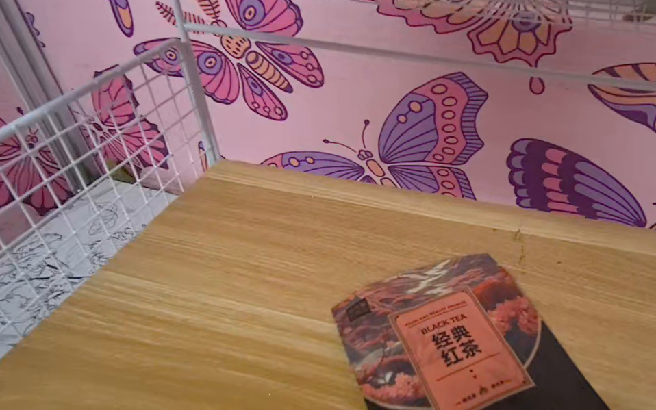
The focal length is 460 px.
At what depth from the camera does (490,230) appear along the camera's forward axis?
0.225m

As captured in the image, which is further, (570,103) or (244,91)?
(244,91)

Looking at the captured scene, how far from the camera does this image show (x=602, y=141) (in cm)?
42.3

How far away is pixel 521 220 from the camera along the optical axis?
0.228 metres

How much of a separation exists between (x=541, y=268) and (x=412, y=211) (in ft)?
0.243

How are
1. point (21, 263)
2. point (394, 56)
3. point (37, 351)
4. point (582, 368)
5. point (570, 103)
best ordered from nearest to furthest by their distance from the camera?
1. point (582, 368)
2. point (37, 351)
3. point (570, 103)
4. point (394, 56)
5. point (21, 263)

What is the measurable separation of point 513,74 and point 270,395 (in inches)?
14.82

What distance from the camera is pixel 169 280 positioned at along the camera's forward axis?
0.229m

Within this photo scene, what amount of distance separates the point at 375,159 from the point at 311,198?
31.0 cm

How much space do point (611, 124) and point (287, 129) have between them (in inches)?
14.72

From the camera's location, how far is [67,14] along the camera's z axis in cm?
65.1

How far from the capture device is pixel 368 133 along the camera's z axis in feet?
1.799

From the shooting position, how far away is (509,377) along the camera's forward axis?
0.157 m

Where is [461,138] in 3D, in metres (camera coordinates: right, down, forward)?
(0.149, -0.069, 0.495)

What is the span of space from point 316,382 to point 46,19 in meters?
0.655

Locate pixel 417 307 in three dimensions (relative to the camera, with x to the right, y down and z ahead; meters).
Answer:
(0.038, 0.040, 0.190)

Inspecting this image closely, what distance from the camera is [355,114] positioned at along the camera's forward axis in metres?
0.543

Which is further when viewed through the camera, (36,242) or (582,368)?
(36,242)

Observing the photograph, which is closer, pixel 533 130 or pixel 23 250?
pixel 533 130

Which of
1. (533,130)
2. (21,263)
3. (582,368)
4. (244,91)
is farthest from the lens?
(21,263)

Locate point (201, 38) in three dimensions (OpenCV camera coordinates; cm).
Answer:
(-13.5, -17.7, 58.6)

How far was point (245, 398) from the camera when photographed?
17.7cm

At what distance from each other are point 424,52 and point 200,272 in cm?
33.2
